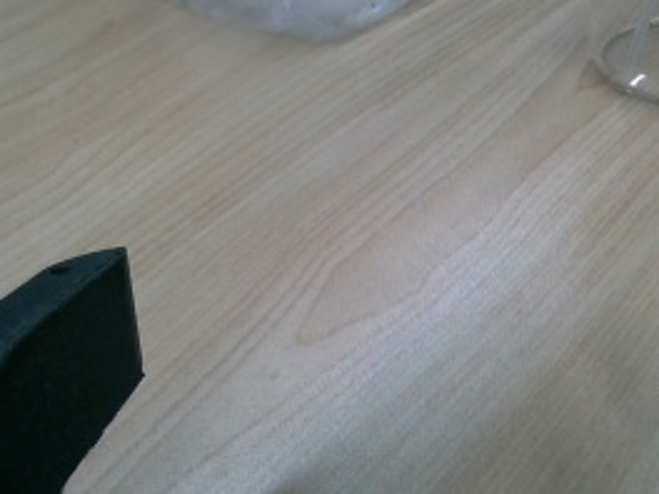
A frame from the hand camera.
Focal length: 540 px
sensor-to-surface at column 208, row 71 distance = 0.238 metres
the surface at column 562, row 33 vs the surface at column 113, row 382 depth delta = 0.121 metres
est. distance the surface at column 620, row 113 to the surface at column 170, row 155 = 0.158 metres
